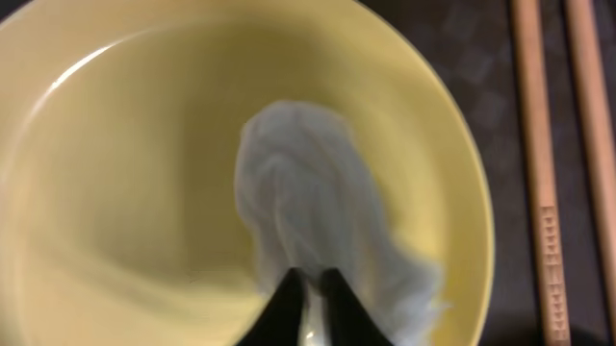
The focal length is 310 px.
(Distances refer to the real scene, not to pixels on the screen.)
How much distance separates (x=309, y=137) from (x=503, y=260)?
0.296ft

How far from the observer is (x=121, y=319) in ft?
0.380

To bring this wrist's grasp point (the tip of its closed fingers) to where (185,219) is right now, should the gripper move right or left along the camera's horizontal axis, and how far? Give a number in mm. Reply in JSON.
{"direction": "left", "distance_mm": 45}

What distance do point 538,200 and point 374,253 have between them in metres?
0.069

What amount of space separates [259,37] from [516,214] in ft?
0.382

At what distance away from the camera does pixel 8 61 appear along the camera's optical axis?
0.327 ft

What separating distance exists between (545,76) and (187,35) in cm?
13.3

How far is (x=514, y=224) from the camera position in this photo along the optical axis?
11.9cm

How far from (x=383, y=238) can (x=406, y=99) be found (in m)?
0.047

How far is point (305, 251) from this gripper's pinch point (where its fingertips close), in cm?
1.0

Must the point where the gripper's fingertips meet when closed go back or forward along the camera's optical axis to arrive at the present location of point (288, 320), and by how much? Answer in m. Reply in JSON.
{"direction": "back", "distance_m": 0.030}

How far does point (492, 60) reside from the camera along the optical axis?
0.382 ft

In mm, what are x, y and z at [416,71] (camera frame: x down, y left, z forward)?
(-33, -34, 99)

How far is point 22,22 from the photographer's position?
97 millimetres

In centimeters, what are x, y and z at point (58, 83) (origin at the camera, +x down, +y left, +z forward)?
(-3.2, 8.7, 10.7)

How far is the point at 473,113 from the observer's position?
0.384ft

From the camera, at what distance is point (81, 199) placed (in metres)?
0.113

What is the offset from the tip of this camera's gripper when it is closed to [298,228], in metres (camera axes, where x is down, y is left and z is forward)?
(-0.016, 0.003, 0.005)

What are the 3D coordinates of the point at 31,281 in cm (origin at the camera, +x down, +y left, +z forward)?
(3.9, 10.0, 11.1)

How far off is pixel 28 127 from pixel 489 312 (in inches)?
7.17

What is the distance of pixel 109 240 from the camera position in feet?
0.373

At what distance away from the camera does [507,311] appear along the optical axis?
0.397 ft
